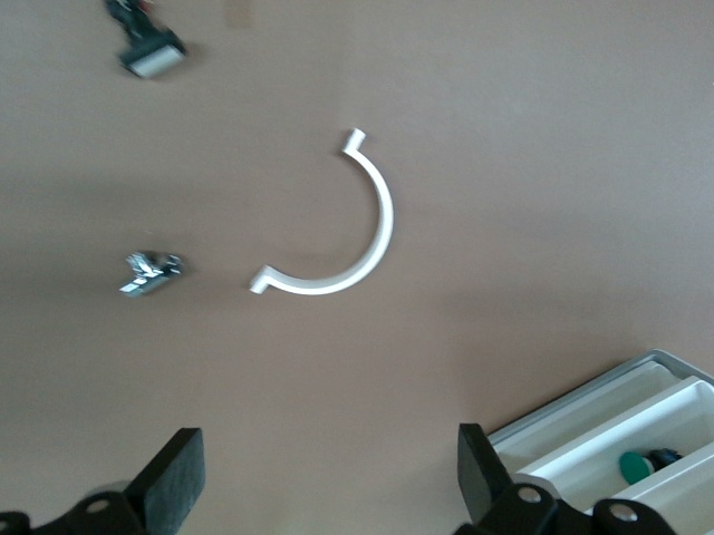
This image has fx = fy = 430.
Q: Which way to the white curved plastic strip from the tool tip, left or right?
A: left
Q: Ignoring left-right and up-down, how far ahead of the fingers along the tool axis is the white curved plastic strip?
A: 28.5 centimetres from the fingertips.
